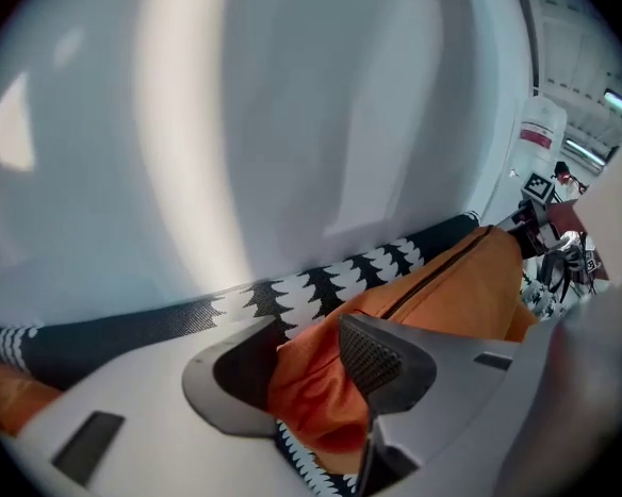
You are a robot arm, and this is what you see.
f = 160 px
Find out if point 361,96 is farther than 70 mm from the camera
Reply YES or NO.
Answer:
YES
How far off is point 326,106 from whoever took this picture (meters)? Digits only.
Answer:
0.108
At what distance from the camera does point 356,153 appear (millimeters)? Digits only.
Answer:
148
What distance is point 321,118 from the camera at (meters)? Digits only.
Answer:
0.113
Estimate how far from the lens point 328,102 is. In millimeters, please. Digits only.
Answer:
107
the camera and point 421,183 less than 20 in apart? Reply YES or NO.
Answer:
YES
